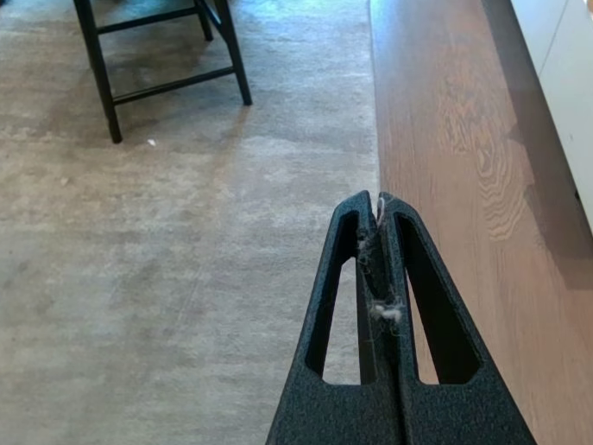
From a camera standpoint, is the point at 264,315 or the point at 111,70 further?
the point at 111,70

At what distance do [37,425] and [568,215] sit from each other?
1.34 meters

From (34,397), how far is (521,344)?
1047mm

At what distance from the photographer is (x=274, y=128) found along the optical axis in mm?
1666

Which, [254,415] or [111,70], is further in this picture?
[111,70]

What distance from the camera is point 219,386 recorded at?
3.866 feet

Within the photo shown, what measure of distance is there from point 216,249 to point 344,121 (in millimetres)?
572

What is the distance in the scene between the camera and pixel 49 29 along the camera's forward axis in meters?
2.01

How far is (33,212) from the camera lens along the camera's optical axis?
1496mm

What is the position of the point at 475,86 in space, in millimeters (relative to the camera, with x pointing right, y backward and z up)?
(567, -1767, 427)

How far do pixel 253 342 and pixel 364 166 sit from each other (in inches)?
23.60

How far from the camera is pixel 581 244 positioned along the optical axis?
137.5cm

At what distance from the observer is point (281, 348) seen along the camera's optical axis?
121.8 centimetres

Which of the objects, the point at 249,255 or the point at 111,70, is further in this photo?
the point at 111,70

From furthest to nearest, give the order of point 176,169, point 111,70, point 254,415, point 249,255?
point 111,70
point 176,169
point 249,255
point 254,415

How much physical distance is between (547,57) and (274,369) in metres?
1.15

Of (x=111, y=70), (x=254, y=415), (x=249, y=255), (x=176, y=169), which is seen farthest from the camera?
(x=111, y=70)

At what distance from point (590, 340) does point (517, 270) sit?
8.90 inches

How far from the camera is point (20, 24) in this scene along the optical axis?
2.04 metres

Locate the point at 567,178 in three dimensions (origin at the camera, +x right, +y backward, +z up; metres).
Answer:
(0.747, -1.515, 0.121)

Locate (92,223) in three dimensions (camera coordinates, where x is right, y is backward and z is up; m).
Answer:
(-0.517, -1.468, -0.004)

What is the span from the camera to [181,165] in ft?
5.20

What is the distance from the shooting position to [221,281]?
52.86 inches
